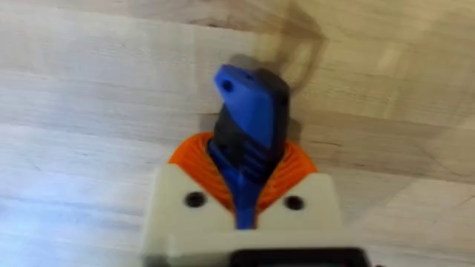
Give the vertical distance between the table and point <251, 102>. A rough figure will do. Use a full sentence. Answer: Relative to the table, the height of point <251, 102> is 55 mm.
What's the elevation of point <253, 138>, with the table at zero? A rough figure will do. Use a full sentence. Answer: Point <253, 138> is 57 mm above the table.
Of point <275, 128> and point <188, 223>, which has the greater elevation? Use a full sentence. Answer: The one that's higher is point <188, 223>.
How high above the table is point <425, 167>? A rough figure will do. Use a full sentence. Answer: Point <425, 167> is 0 mm above the table.
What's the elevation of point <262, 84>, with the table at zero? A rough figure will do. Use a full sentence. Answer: Point <262, 84> is 49 mm above the table.
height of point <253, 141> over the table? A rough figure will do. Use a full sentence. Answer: Relative to the table, the height of point <253, 141> is 57 mm.
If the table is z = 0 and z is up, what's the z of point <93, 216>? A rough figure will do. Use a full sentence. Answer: Relative to the table, the height of point <93, 216> is 0 mm.
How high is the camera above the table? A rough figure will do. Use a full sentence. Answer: The camera is 174 mm above the table.
